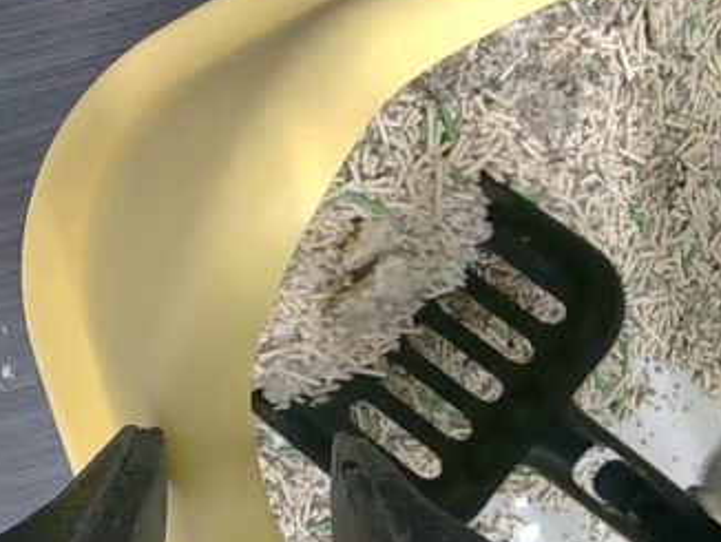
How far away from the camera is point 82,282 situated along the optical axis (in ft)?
0.630

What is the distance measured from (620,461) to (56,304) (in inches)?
6.57

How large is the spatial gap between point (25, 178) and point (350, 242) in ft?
0.339

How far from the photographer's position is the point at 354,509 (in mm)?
106

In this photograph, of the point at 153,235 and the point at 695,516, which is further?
the point at 695,516

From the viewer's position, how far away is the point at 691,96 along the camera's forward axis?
1.009 feet

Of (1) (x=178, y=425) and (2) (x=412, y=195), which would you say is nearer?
(1) (x=178, y=425)

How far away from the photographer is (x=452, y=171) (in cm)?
27.0

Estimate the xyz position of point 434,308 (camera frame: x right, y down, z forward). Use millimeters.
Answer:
(23, 12, 284)

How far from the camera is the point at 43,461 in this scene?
269 mm

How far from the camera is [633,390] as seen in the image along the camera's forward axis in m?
0.324

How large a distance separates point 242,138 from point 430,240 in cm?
15.0

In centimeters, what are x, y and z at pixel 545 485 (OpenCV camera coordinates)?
(6.6, 7.7, 31.6)

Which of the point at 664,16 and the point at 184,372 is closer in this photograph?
the point at 184,372

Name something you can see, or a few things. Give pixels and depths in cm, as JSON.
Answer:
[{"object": "yellow litter box", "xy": [138, 173], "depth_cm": 17.6}]

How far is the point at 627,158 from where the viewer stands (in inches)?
11.83

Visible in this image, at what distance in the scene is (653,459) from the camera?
32.9 centimetres
